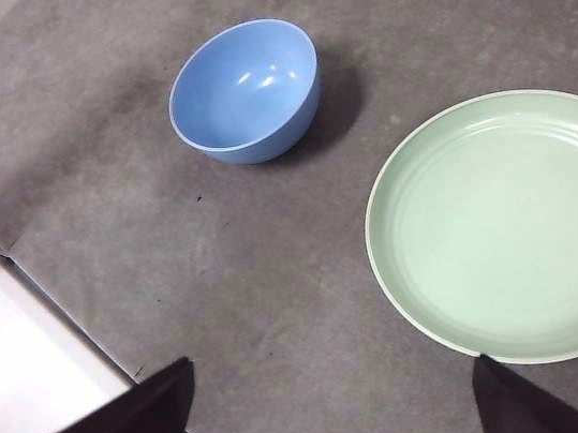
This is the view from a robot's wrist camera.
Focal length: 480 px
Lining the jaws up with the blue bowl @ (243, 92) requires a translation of 86 millimeters to the left and 50 millimeters up.
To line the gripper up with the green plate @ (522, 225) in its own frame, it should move 132 millimeters to the right and 31 millimeters down.
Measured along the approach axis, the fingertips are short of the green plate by 221 millimeters.
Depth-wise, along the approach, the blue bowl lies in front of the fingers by 386 millimeters.
